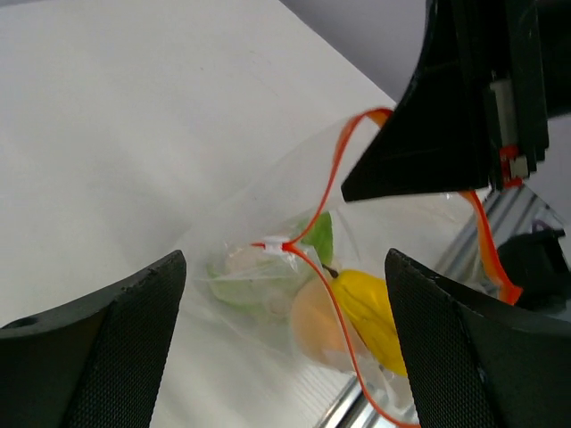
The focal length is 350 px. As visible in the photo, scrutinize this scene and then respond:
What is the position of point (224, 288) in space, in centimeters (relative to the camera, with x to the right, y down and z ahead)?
(-6.8, 8.2, 37.8)

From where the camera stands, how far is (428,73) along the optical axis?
0.539 ft

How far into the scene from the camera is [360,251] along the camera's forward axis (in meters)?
0.47

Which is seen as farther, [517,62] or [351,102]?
[351,102]

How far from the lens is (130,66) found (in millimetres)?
522

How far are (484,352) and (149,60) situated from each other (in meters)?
0.59

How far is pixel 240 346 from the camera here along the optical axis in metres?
0.37

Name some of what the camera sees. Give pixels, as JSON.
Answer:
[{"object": "bag", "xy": [295, 294]}]

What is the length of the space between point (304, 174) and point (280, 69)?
0.24 meters

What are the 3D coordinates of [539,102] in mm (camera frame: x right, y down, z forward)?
(104, -45, 141)

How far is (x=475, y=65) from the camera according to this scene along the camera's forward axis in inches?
5.98

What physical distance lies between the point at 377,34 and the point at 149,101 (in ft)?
1.55

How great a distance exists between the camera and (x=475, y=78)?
0.15m

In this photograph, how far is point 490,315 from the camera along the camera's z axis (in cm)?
7.9

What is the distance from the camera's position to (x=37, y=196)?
38.4 centimetres

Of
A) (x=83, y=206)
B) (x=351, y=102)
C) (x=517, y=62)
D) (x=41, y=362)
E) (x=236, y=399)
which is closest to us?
(x=41, y=362)

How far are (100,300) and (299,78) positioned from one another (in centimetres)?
60.2

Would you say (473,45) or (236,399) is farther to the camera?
(236,399)
